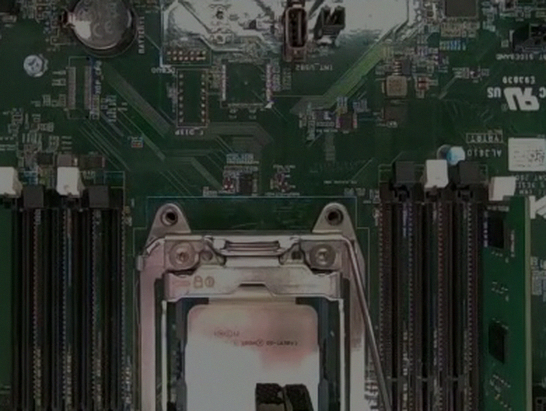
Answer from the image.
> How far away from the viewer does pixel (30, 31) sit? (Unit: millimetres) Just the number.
183
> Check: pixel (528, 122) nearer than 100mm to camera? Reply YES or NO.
NO
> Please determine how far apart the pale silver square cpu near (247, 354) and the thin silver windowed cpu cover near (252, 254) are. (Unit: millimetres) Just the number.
32
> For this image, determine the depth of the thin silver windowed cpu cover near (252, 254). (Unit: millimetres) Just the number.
183
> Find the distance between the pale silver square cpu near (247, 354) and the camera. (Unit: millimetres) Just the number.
182
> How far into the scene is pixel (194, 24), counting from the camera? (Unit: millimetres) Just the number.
186
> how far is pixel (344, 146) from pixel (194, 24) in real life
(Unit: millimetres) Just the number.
66
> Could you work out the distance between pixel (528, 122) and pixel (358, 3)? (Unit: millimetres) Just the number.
71
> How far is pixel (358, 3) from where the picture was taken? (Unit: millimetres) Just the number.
188
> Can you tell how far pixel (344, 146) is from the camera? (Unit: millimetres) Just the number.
190
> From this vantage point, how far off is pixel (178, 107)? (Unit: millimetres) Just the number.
187
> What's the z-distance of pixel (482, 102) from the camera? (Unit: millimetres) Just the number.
191
